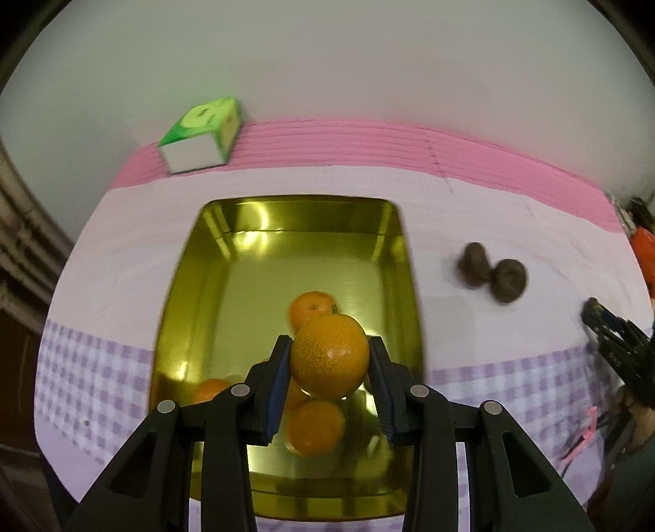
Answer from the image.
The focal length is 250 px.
true width of the orange at pixel x=328, y=362:
0.034 meters.
camera depth of the green tissue box:
0.267 meters.
